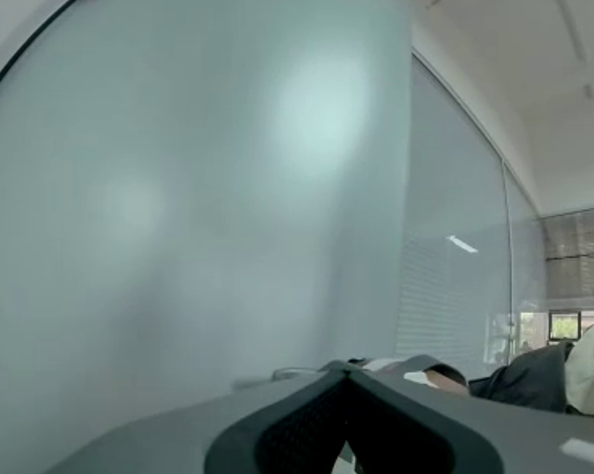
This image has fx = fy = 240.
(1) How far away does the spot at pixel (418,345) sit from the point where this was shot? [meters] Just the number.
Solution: 0.610
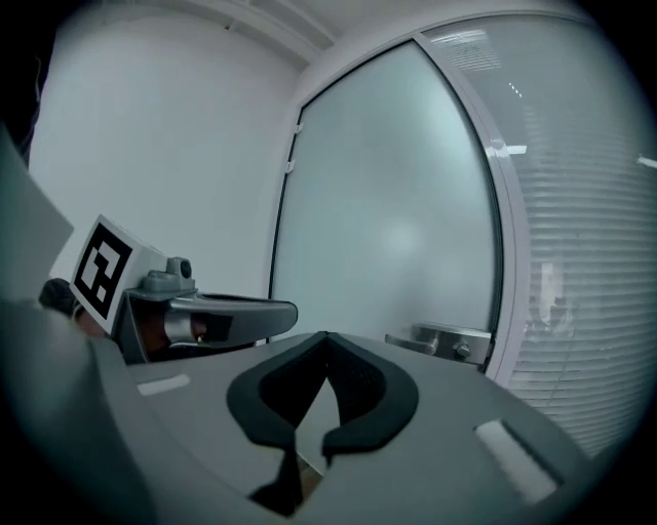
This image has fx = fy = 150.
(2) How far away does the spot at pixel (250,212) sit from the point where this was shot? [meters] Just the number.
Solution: 0.759
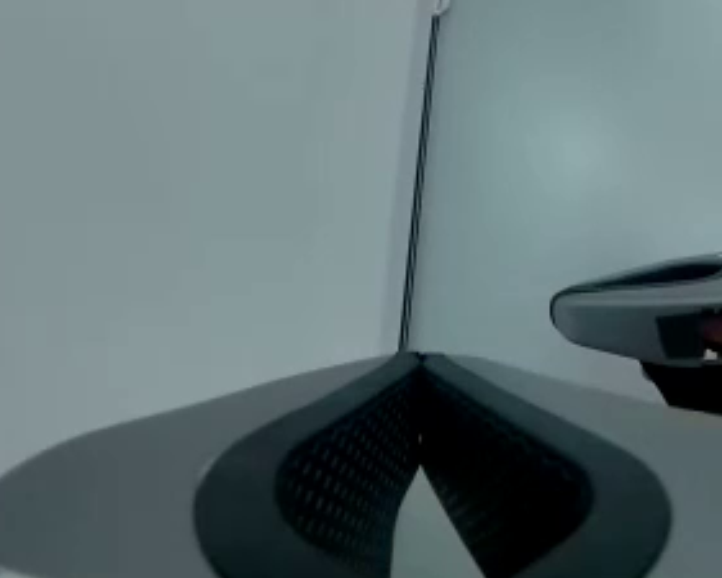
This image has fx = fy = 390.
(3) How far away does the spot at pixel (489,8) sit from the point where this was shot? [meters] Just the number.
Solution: 0.731
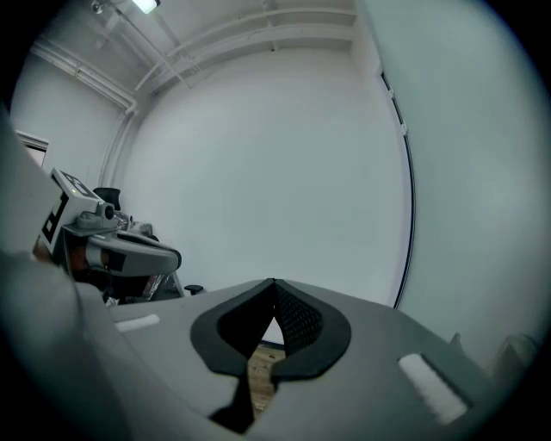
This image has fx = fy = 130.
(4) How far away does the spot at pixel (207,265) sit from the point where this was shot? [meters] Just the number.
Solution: 0.872
